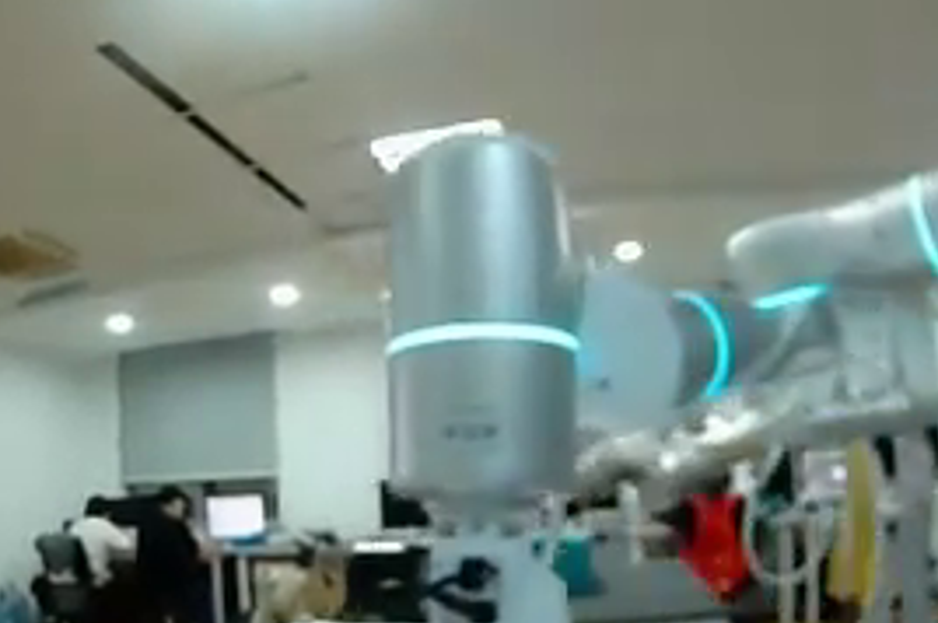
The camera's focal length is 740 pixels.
the metal cylinder seen at (484, 344) depth from viewpoint:
34.0 centimetres.
width across the metal cylinder seen at (484, 344):
9.2 centimetres.
